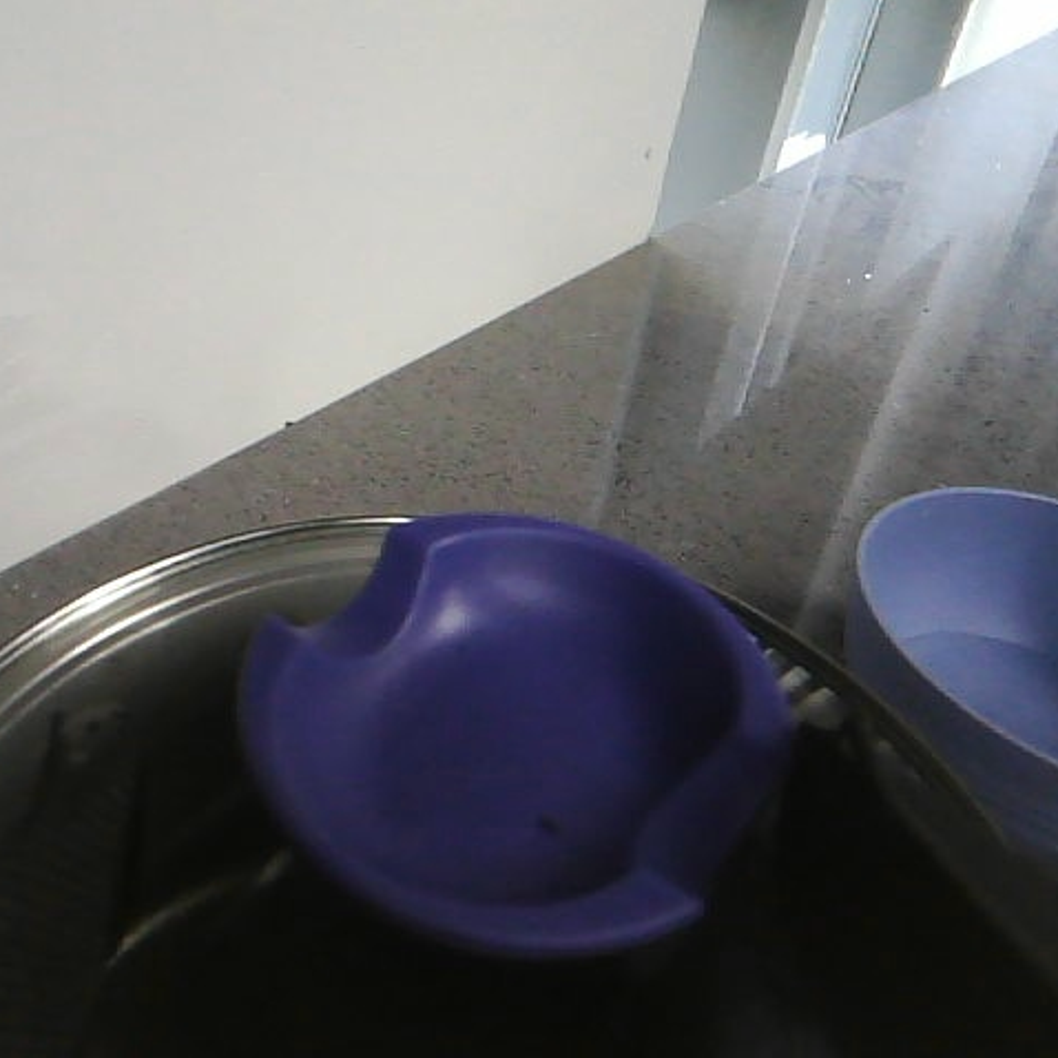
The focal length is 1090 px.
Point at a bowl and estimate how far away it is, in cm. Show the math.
Pixel: (527, 742)
Edge pixels: (326, 623), (726, 855)
Apparent span = √((726 - 326)² + (855 - 623)²) = 462 px
True span ≈ 5.4 cm
Depth = focal length × true span / apparent span = 1090 × 5.4 / 462 = 12.7 cm
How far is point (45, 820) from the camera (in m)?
0.087
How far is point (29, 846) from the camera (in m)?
0.084
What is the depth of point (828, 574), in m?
0.462
